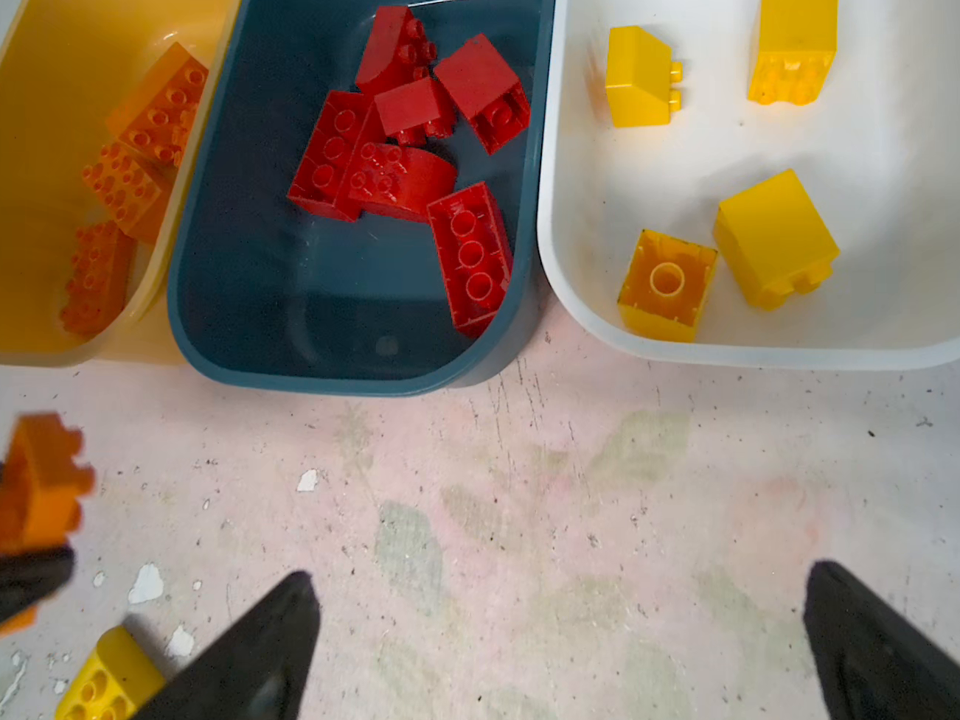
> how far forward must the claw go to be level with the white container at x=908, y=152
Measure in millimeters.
Roughly 166mm.
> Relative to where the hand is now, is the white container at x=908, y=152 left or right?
It's right for the white container at x=908, y=152.
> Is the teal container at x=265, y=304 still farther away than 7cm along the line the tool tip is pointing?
Yes
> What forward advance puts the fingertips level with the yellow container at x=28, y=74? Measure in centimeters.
Something like 26.8cm.
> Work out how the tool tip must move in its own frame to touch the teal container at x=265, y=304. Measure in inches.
Using the gripper's own axes, the move from the fingertips to the teal container at x=265, y=304 is 5.8in to the left, 1.2in down and 6.7in forward.
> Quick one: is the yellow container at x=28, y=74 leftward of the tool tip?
Yes
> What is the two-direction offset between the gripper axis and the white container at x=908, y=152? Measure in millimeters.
The alignment correction needed for the white container at x=908, y=152 in gripper coordinates is 162mm to the right and 44mm up.
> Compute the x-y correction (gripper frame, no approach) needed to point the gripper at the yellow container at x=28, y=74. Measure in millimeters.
The gripper should go 313mm to the left and 68mm up.
